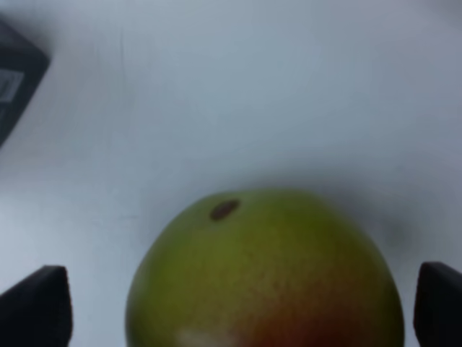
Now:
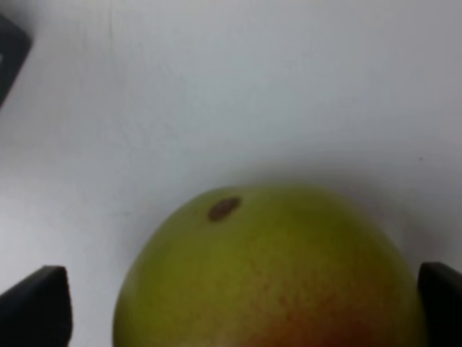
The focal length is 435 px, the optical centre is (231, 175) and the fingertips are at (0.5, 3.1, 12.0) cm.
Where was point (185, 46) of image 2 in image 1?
[190, 64]
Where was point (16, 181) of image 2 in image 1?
[29, 186]
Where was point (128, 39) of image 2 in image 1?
[137, 58]
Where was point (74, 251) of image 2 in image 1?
[83, 252]
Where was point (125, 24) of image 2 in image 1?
[135, 44]
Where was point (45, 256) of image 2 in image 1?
[54, 256]
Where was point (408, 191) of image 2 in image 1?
[389, 196]
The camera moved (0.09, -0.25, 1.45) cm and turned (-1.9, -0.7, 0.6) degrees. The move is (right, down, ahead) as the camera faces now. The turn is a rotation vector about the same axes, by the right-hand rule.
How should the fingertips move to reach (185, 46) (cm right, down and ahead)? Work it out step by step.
Same point in image 1: (190, 64)
Lens distortion: small
Corrected for the turn = (190, 64) rotated by (1.9, 0.7, -0.6) degrees = (194, 49)
Disparity in x = 194 - 185 = 9 px, too small to triangulate
Estimated depth ≈ 13.5 cm
Right of the camera = (x - centre x) · depth / focal length = (185 - 231) · 13.5 / 435 = -1.4 cm
Down from the camera = (y - centre y) · depth / focal length = (46 - 175) · 13.5 / 435 = -4.0 cm
From the fingertips = (right, down, depth) - fingertips = (-1.4, -4.0, 13.5) - (0.5, 3.1, 12.0) = (-1.9, -7.1, 1.5) cm
Between the fingers? no
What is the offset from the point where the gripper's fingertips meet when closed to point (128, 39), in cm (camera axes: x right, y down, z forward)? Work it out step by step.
Same point in image 1: (137, 58)
Lens distortion: small
Corrected for the turn = (137, 58) rotated by (1.9, 0.7, -0.6) degrees = (140, 44)
Disparity in x = 140 - 128 = 12 px
Pixels from centre = 140 - 231 = -91 px
Depth = (focal length · move right - pixels from centre · move ahead) / disparity = (435 · 0.09 - (-91) · 1.45) / 12 = (39.15 - (-131.95)) / 12 = 171.1 / 12 = 14.3 cm
Right of the camera = (x - centre x) · depth / focal length = (128 - 231) · 14.3 / 435 = -3.4 cm
Down from the camera = (y - centre y) · depth / focal length = (39 - 175) · 14.3 / 435 = -4.5 cm
From the fingertips = (right, down, depth) - fingertips = (-3.4, -4.5, 14.3) - (0.5, 3.1, 12.0) = (-3.9, -7.6, 2.3) cm
Between the fingers? no
